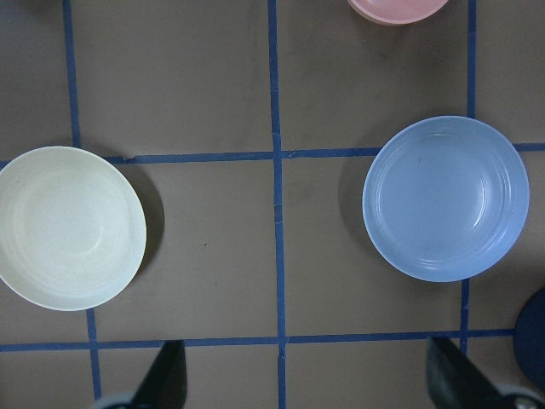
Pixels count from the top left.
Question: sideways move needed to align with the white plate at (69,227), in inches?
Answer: 10.6in left, approximately.

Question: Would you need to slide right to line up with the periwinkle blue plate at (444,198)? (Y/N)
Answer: Y.

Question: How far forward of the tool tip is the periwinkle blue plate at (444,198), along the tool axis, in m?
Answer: That'd be 0.340m.

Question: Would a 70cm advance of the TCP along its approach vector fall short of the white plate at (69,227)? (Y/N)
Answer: N.

